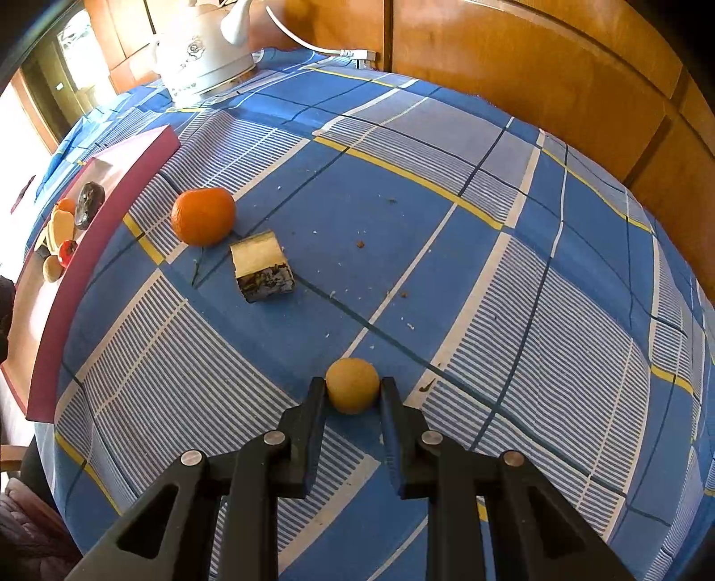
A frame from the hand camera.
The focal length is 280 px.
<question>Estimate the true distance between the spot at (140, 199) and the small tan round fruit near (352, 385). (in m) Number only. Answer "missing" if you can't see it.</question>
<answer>0.220</answer>
